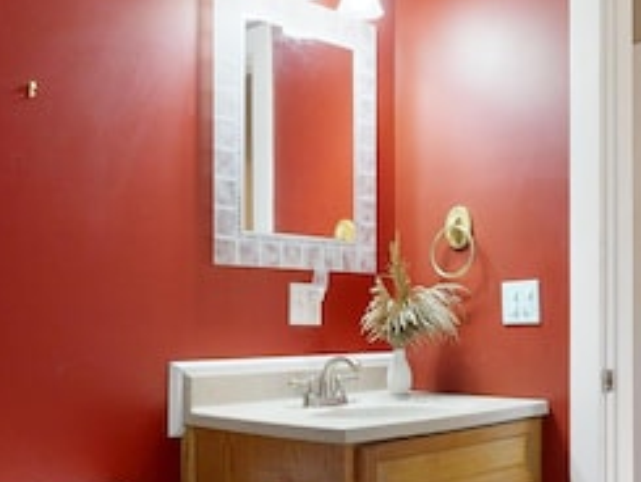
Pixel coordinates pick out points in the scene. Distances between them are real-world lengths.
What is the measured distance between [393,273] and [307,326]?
0.91 ft

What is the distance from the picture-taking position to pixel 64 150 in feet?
6.57

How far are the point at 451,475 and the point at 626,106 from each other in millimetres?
1042

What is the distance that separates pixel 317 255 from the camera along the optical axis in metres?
2.43

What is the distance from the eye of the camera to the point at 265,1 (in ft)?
7.83

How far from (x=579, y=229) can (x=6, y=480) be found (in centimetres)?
144

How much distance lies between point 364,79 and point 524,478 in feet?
3.95

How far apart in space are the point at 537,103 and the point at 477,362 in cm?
71

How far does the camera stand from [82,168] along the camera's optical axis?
203 centimetres

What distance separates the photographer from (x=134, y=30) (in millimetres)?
2141

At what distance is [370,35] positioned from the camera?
264cm

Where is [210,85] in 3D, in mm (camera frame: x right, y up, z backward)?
(-266, 381, -2266)

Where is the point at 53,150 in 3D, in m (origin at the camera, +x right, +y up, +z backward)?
(-0.57, 0.19, -1.99)

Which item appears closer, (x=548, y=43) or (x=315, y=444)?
(x=315, y=444)

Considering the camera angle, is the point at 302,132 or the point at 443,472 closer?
the point at 443,472

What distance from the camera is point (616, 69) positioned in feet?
7.27

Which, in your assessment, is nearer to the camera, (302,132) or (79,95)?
(79,95)

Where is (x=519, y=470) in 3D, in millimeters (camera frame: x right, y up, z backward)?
(499, -572, -2147)

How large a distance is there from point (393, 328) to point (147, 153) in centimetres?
77

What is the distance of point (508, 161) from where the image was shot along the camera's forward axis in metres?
2.38

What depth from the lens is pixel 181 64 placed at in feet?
7.30
